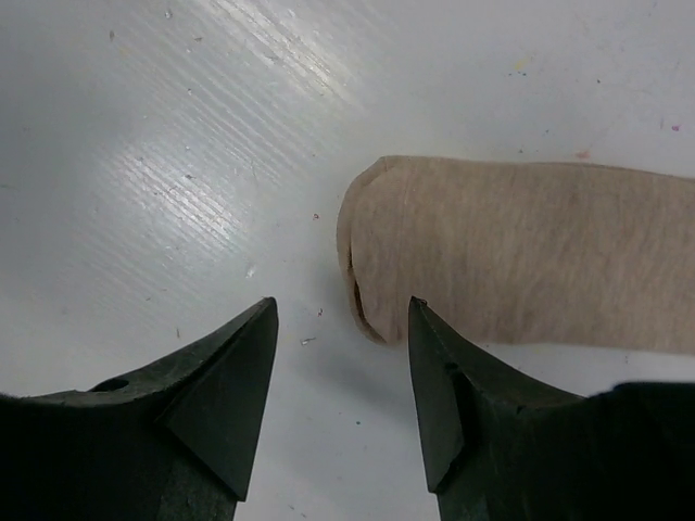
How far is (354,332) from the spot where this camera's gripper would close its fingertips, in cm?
4.8

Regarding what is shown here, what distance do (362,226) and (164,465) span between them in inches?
5.21

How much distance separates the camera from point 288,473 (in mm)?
208

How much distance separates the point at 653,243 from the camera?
0.190m

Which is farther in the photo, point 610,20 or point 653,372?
point 653,372

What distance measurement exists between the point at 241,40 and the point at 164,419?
0.155 metres

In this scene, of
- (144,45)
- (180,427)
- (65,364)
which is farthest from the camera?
(65,364)

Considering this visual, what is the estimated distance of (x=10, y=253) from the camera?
18.4 cm

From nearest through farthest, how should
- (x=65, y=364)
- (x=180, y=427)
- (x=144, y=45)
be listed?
(x=180, y=427) < (x=144, y=45) < (x=65, y=364)

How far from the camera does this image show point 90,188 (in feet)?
0.589

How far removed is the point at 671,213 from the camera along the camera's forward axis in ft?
0.613

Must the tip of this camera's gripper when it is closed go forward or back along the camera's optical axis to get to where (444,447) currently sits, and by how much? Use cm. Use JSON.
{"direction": "back", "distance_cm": 6.4}

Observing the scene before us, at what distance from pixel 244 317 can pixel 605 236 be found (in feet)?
0.522

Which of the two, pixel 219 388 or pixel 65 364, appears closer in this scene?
pixel 219 388

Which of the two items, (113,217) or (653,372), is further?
(653,372)

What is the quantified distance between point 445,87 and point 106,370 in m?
0.196

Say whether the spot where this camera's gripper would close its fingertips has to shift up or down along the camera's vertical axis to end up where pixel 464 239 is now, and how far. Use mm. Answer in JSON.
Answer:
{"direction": "up", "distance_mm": 27}

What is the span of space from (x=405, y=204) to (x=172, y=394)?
13.3 cm

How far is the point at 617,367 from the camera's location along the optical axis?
0.202m

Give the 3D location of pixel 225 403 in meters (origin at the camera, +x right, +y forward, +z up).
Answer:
(-0.029, 0.093, -0.032)

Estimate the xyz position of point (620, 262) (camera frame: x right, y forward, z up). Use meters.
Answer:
(0.119, 0.191, -0.002)

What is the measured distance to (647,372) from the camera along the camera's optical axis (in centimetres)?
20.3

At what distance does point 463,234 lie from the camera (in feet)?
0.614

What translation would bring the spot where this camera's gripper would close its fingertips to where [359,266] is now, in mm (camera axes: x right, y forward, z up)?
(7, 38, 15)

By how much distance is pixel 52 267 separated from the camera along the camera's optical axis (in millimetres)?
185

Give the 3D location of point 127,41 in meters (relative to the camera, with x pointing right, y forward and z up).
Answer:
(-0.092, 0.169, 0.087)

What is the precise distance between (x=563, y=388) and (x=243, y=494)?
0.159m
